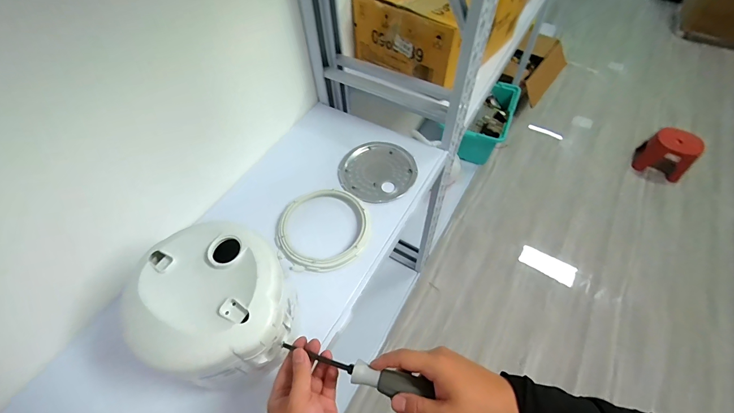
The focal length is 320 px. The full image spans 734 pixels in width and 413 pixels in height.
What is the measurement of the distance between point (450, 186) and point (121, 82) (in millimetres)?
1463

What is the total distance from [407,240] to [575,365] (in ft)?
3.11

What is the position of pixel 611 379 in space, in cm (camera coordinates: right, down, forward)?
(109.2, 77.3, 145.1)

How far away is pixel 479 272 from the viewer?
66.24 inches

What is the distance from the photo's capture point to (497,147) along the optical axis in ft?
7.42

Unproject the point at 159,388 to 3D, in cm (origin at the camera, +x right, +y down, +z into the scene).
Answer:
(-35.6, 31.3, 55.7)

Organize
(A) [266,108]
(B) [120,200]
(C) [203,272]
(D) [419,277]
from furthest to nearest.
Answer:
1. (D) [419,277]
2. (A) [266,108]
3. (B) [120,200]
4. (C) [203,272]

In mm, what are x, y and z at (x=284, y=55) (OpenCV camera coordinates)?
(-207, -381, 817)

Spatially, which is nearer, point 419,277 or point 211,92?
point 211,92

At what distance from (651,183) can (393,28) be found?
2.00 m

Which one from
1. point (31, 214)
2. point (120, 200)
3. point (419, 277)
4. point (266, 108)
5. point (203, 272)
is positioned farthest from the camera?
point (419, 277)

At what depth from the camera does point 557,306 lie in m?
1.62

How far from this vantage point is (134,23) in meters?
0.67

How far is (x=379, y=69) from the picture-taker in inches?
34.91

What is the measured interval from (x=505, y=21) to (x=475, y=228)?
1.09 meters

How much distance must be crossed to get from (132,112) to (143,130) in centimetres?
4.6

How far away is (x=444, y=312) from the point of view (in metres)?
1.59

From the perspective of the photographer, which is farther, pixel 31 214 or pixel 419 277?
pixel 419 277

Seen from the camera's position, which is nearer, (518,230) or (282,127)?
(282,127)

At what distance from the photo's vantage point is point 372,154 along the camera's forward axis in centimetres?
82.4

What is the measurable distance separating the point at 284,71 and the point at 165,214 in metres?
0.47

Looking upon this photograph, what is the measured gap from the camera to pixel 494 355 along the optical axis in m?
1.52

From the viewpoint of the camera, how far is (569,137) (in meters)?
2.13
